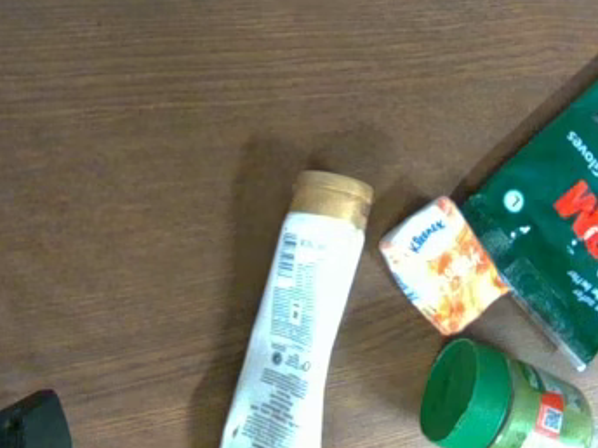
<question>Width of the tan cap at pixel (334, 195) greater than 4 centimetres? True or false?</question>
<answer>False</answer>
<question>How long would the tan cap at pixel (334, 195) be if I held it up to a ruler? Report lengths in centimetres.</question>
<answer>4.6 centimetres</answer>
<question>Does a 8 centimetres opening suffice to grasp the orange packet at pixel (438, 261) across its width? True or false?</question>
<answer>True</answer>
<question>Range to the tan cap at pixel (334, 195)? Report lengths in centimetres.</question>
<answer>32.3 centimetres</answer>
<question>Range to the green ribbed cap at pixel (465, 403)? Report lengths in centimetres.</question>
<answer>31.5 centimetres</answer>
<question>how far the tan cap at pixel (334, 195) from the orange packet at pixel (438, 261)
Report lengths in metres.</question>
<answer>0.081 metres</answer>
